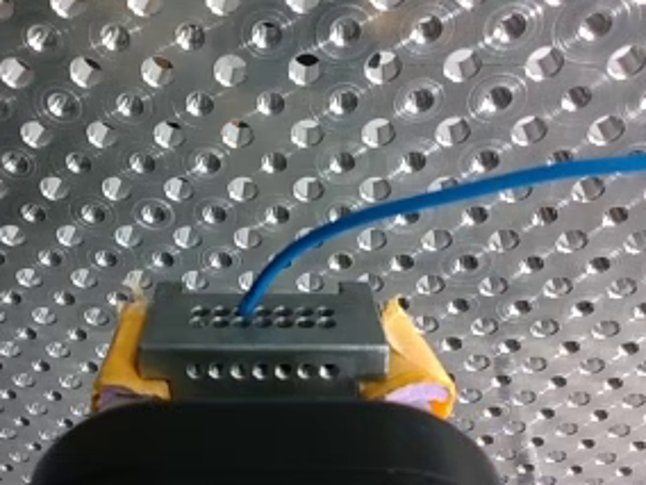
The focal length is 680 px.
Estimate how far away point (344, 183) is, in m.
0.203
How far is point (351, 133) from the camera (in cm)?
19.2
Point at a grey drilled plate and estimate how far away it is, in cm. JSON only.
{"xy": [76, 114], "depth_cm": 19.7}
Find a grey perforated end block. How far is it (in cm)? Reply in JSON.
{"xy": [296, 351], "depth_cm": 11.0}
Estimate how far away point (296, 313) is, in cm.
11.9
